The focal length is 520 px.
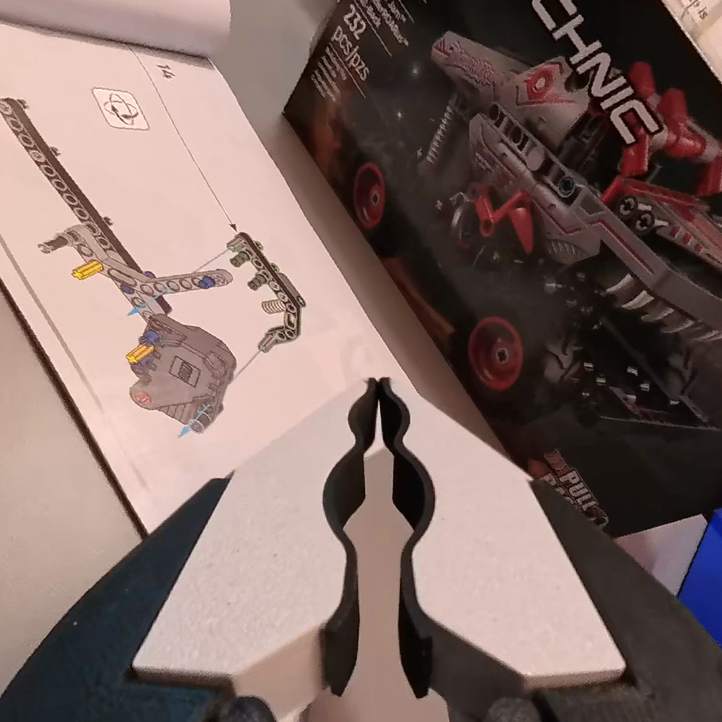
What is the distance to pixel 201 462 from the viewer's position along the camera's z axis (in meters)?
0.158

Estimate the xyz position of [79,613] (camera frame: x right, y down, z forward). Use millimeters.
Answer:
(-38, 35, 68)

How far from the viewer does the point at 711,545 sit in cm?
29.7

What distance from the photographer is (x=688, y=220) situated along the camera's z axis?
17.9 cm

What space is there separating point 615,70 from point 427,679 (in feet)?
0.643

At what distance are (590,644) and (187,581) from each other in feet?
0.183

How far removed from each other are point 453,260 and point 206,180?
0.356ft

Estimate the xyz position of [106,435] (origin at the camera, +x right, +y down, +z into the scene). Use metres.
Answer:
(-0.071, 0.022, 0.146)

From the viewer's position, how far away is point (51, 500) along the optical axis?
13.2 cm

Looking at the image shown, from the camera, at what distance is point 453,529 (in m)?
0.081

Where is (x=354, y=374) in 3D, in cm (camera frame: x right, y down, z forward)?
(-0.2, 0.7, 21.4)

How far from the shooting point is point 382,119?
0.245 m

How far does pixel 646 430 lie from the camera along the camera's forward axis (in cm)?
20.2

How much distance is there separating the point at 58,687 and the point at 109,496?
0.286ft

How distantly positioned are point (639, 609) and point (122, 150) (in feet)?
0.710

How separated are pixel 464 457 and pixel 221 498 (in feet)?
0.149

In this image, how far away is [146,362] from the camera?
0.165 meters

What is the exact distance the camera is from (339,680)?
73 mm
